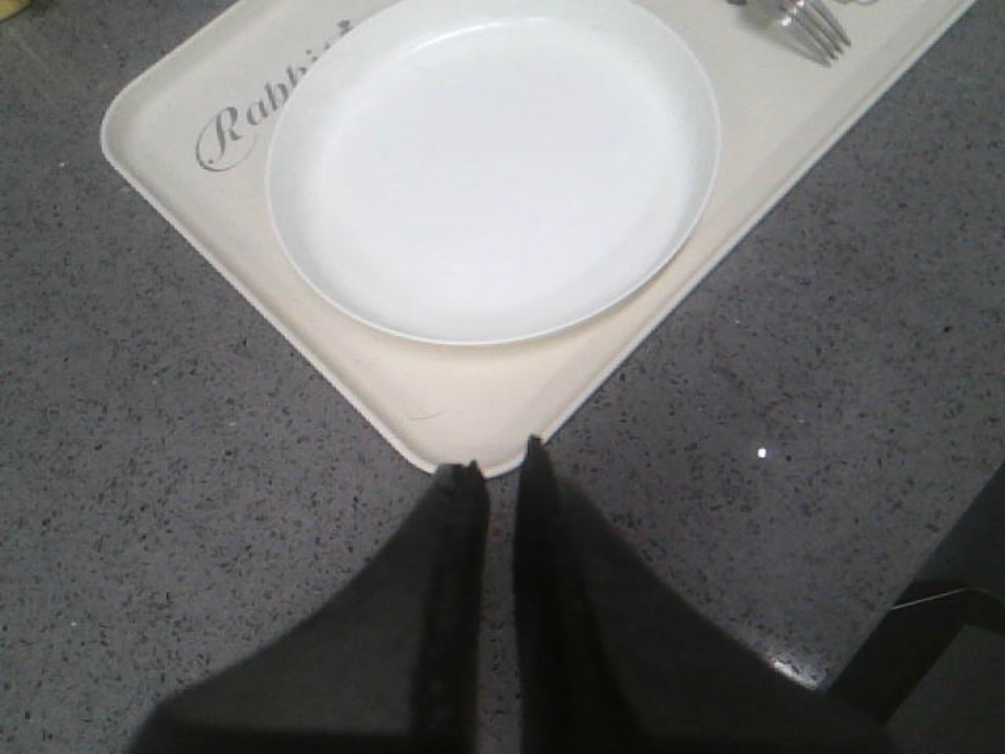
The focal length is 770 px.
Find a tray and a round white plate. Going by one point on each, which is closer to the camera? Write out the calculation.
Tray: at (186, 132), depth ≈ 36.6 cm
Round white plate: at (490, 165), depth ≈ 33.0 cm
Depths: 33.0 < 36.6
Closer to the camera: round white plate
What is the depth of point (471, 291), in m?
0.304
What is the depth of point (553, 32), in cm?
35.4
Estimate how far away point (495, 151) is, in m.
0.333
